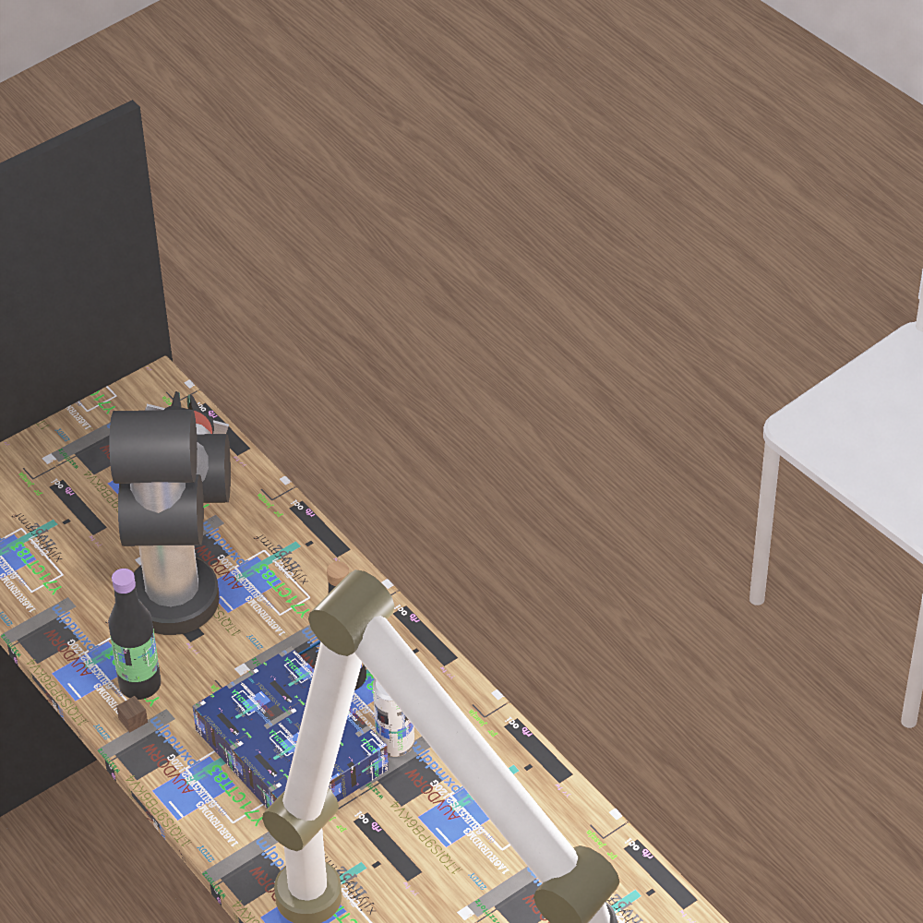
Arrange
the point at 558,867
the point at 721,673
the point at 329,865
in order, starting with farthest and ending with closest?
the point at 721,673 > the point at 329,865 > the point at 558,867

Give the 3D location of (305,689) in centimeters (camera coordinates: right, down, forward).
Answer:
(-21.5, 31.6, 378.3)

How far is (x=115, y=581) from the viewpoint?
12.117ft

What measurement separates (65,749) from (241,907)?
1.230 meters

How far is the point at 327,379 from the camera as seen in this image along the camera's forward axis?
17.983 ft

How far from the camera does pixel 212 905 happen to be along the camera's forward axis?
463.8 centimetres

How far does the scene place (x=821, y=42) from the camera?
20.293ft

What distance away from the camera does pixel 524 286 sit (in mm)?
5657

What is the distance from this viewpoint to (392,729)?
3.724 metres

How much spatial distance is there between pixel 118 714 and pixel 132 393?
638 millimetres

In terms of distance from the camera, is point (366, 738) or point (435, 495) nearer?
point (366, 738)

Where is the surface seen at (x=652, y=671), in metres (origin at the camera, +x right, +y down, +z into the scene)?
(0.346, 0.381, 4.967)

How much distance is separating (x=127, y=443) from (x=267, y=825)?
572mm

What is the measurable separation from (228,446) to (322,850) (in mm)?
699

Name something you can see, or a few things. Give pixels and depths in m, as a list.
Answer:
- box (270, 727): 3.739 m
- cube (132, 713): 3.793 m

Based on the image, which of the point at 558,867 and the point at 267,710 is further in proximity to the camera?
the point at 267,710

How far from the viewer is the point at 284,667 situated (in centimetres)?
381.0

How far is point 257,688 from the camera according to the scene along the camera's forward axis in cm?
378.6
